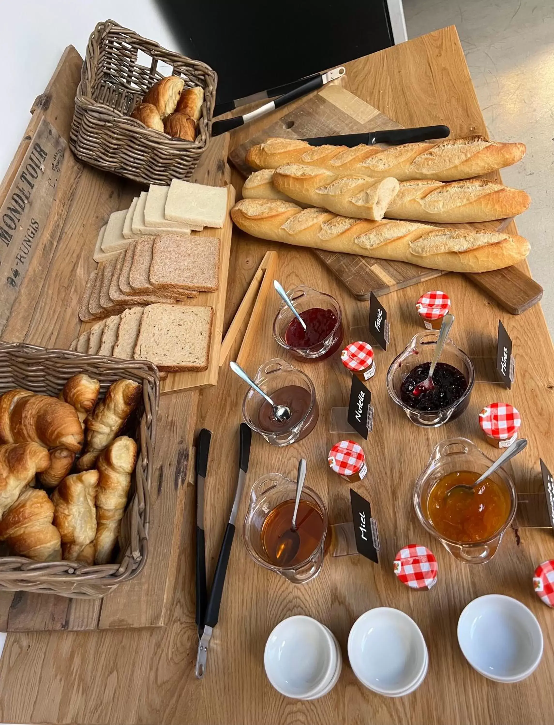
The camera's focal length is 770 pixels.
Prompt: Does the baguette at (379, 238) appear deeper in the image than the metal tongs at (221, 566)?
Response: yes

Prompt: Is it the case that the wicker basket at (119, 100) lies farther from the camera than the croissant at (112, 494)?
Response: yes

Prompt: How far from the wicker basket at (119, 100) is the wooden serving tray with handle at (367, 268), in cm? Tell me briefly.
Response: About 50.1 cm.

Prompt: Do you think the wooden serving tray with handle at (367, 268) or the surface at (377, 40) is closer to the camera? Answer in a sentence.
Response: Pretty sure it's the wooden serving tray with handle at (367, 268).

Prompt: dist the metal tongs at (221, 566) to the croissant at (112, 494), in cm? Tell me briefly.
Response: About 14.8 cm, straight-line.

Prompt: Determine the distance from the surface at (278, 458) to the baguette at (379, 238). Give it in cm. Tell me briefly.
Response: Around 32.0 cm.

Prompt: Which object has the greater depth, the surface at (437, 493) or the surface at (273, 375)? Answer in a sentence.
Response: My answer is the surface at (273, 375).

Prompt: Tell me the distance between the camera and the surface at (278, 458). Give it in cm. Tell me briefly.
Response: Looks like 93.5 cm.

